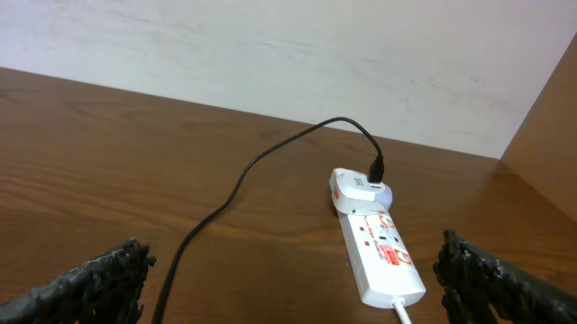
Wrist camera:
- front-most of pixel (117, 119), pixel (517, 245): pixel (517, 245)
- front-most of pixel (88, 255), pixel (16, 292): pixel (16, 292)
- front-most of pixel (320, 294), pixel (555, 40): pixel (320, 294)
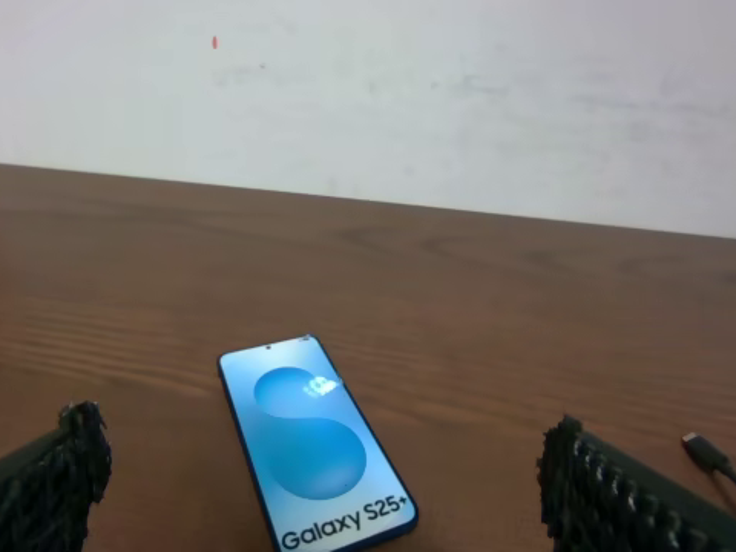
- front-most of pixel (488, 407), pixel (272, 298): pixel (488, 407)
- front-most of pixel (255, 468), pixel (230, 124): pixel (255, 468)
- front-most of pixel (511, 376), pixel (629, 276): pixel (511, 376)
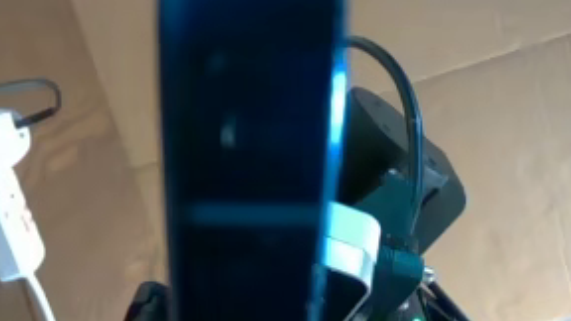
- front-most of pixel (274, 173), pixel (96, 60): pixel (274, 173)
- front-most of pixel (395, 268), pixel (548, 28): pixel (395, 268)
